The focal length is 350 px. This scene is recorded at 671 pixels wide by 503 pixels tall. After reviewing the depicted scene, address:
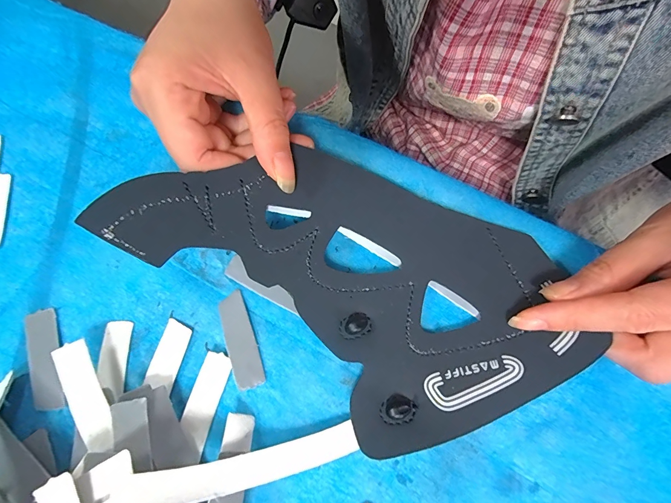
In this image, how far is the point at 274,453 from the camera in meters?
0.144

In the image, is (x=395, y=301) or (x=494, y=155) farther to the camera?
(x=494, y=155)

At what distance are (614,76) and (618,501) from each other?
0.623ft

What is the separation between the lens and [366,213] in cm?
18.6

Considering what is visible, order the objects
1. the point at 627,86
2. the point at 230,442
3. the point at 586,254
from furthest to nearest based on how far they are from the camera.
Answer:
the point at 586,254 → the point at 627,86 → the point at 230,442

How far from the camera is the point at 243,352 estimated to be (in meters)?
0.166

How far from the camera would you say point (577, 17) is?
0.517ft

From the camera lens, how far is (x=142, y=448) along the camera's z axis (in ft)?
0.458

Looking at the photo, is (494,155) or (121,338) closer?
(121,338)

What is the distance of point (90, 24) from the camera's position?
24.3 centimetres

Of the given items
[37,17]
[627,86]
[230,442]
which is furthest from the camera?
[37,17]

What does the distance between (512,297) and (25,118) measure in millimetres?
307

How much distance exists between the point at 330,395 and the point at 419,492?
0.055 metres

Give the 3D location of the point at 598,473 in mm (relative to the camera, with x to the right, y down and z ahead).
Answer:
(114, 96, 150)

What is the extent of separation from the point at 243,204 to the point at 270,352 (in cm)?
7.3

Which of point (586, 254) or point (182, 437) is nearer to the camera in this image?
point (182, 437)

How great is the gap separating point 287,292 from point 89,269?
0.344 ft

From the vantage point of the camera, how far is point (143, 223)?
0.488 feet

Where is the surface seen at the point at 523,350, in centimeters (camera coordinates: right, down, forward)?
(9.1, 4.8, 16.7)

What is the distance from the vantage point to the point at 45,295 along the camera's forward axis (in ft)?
0.571

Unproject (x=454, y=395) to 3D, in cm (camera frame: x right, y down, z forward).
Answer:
(5.6, 6.7, 16.1)

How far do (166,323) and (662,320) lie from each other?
21.9cm

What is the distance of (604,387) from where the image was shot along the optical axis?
0.545 feet
